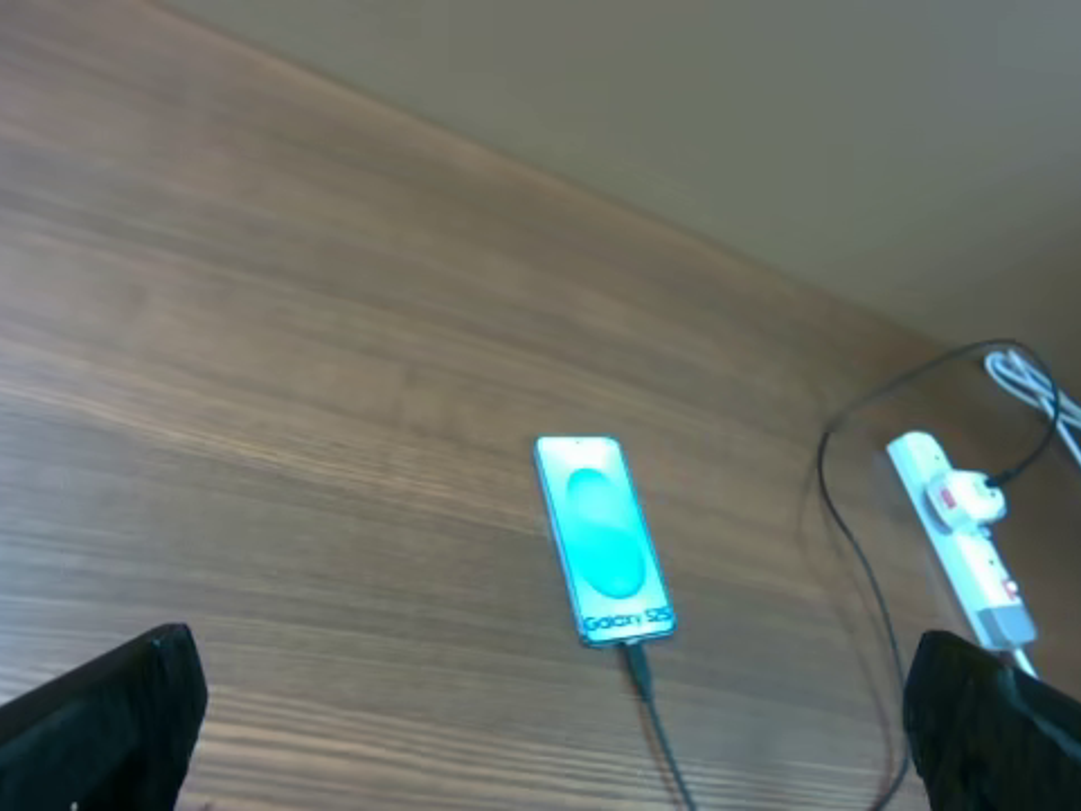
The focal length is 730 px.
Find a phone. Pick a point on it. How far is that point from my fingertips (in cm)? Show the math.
Where the fingertips would meet: pixel (560, 666), depth ~ 9.5 cm
Phone: pixel (597, 519), depth ~ 48.9 cm
Forward = object depth - fingertip depth = 48.9 - 9.5 = 39.4 cm
Right of the fingertips ~ 2.1 cm
Down from the fingertips ~ 4.1 cm
Total distance = sqrt(forward**2 + right**2 + down**2) = sqrt(39.4**2 + 2.1**2 + 4.1**2) = 39.7 cm
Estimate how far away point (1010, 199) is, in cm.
72.4
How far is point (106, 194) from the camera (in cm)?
45.7
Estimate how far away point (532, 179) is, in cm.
68.0
